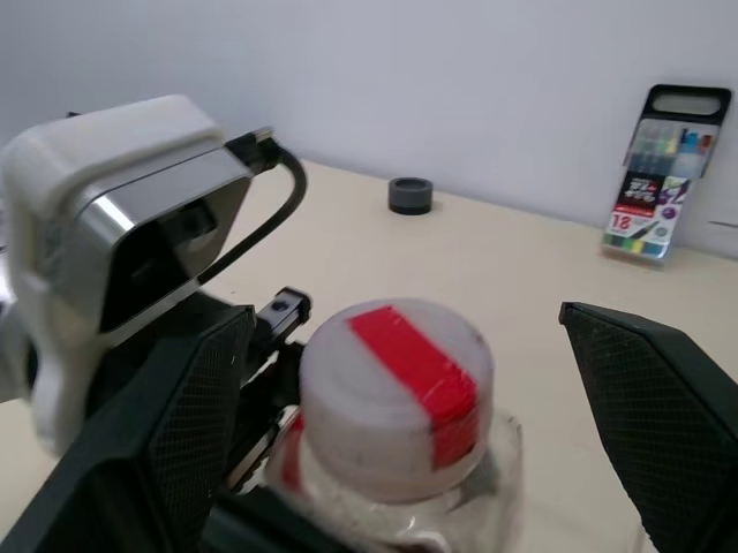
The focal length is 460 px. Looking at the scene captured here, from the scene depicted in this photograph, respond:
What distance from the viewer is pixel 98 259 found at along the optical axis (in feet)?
0.34

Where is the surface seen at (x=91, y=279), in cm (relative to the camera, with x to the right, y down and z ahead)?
(-6.6, 0.1, 11.0)

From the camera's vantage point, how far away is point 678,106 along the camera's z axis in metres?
0.52

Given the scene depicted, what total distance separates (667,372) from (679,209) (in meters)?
0.53

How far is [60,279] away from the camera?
11.4 cm

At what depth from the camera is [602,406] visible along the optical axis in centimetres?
8.7

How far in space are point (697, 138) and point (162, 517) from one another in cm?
62.1

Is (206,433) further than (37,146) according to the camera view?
No

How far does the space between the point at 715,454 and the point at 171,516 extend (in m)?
0.07

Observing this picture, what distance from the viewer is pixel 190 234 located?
0.416ft

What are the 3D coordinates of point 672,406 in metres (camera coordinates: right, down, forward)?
(0.047, 0.020, 0.068)

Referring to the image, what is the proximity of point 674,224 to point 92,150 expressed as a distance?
566 mm

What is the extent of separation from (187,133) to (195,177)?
0.53 inches

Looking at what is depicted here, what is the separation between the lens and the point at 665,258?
21.21 inches

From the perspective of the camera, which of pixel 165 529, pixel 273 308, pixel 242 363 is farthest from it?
pixel 273 308

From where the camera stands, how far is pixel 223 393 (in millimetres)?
83

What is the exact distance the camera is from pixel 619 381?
0.267 ft

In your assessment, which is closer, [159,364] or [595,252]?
[159,364]

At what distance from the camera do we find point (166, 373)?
0.07 metres

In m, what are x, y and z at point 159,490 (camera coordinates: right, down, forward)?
(-0.027, 0.029, 0.061)

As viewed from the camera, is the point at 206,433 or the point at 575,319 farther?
the point at 575,319

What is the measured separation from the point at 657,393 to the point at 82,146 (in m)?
0.12

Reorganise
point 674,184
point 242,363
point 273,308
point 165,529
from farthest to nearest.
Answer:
point 674,184, point 273,308, point 242,363, point 165,529
